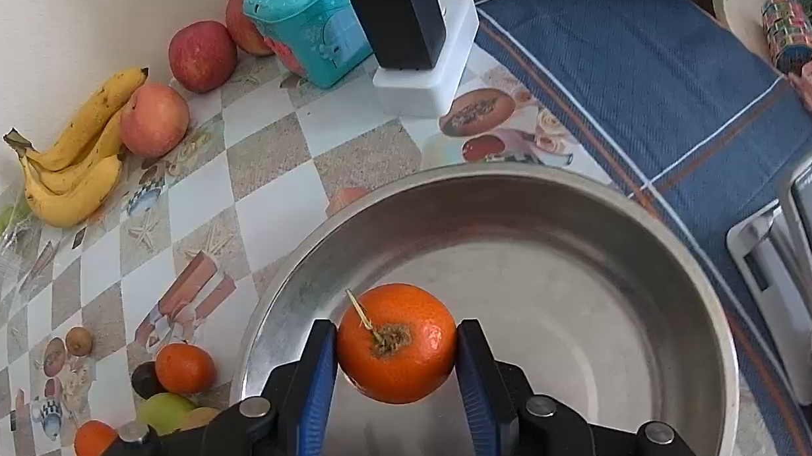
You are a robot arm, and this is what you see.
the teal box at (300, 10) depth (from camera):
24.2 centimetres
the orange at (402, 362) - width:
3.5 centimetres
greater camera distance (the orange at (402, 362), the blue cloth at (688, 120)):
the blue cloth
